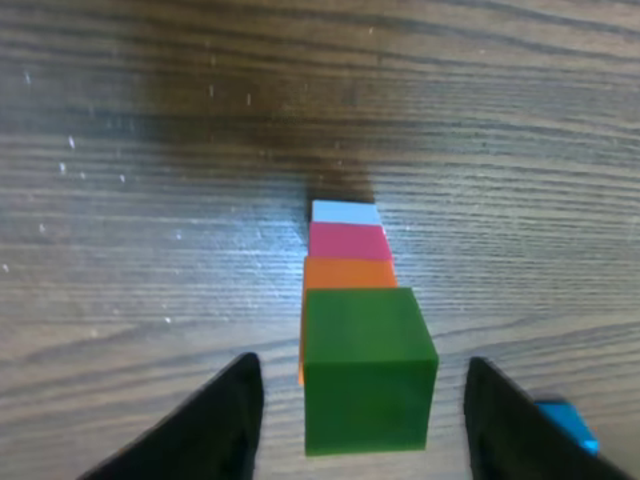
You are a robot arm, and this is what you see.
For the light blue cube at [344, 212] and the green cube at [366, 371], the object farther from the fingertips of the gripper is the light blue cube.
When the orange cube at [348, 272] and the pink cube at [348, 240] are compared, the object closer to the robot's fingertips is the orange cube.
